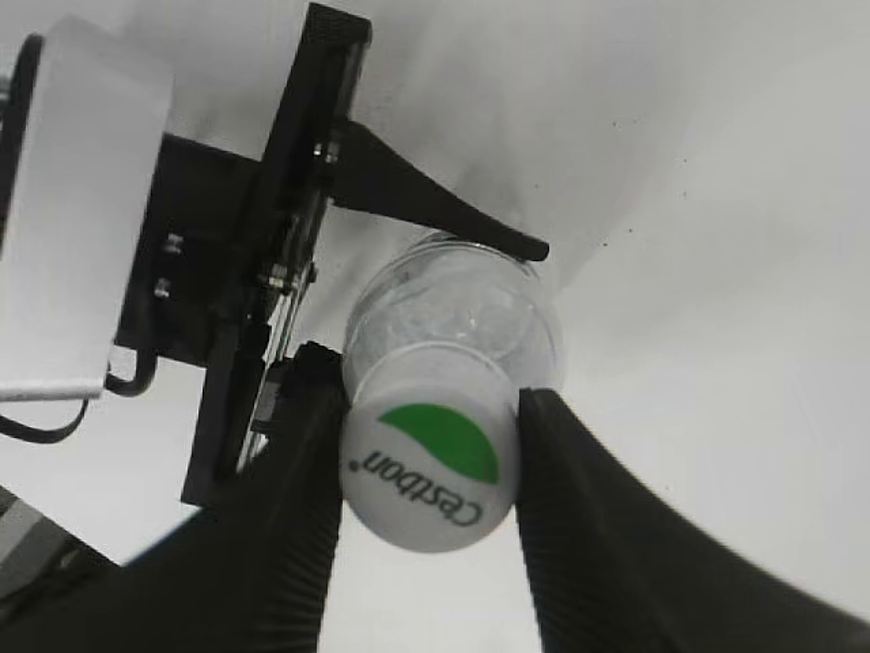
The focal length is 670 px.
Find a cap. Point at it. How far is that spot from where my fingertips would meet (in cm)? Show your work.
Where the fingertips would meet: pixel (431, 441), depth ≈ 12.1 cm
Cap: pixel (430, 464), depth ≈ 10.9 cm
Forward = object depth − fingertip depth = 10.9 − 12.1 = -1.2 cm
Right of the fingertips ≈ 0.0 cm
Down from the fingertips ≈ 0.1 cm
Straight-line distance = √(forward² + right² + down²) = √((-1.2)² + 0.0² + 0.1²) = 1.2 cm
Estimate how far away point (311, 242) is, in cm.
20.7
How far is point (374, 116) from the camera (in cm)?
27.4
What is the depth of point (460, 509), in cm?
11.0
